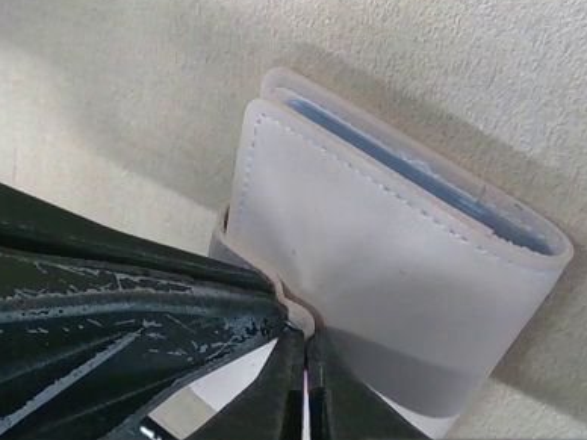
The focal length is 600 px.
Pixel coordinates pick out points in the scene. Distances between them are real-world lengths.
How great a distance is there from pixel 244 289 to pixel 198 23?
0.069 meters

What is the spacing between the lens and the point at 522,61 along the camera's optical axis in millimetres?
111

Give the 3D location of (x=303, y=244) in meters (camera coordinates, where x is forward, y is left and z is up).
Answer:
(0.136, -0.002, -0.006)

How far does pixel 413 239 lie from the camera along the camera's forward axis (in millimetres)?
118

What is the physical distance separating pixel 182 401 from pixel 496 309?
6.23 inches

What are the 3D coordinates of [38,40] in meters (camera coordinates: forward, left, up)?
(0.200, 0.083, 0.058)

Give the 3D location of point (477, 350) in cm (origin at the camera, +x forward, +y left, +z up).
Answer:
(12.2, -3.9, -2.7)

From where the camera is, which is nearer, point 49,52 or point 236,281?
point 236,281

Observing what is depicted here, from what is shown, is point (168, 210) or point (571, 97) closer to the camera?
point (571, 97)

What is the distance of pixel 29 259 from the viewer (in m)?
0.107

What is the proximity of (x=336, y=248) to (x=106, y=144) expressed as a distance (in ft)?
0.339

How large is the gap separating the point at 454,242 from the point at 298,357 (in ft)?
0.126

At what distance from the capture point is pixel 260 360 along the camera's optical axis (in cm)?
15.9

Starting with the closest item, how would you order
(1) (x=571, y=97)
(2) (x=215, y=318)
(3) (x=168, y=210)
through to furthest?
(1) (x=571, y=97)
(2) (x=215, y=318)
(3) (x=168, y=210)

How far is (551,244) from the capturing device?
0.112 m

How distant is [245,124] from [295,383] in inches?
2.28

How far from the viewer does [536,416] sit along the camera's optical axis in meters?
0.136

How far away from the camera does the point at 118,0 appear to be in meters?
0.171

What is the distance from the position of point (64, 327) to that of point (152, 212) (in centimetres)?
8.9

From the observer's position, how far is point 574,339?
12.3 cm

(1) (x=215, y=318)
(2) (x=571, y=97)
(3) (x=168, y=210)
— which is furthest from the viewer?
(3) (x=168, y=210)

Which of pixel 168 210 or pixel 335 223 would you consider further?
pixel 168 210

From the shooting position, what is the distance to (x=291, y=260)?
14.0 centimetres
